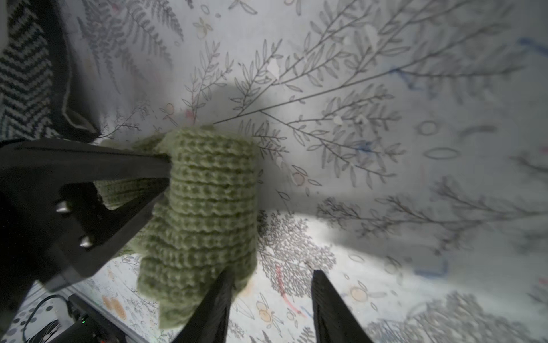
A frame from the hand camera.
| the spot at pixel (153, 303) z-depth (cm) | 24.5 |
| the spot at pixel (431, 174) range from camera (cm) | 8.3 |
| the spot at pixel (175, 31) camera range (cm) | 12.4 |
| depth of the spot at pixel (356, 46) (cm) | 8.4 |
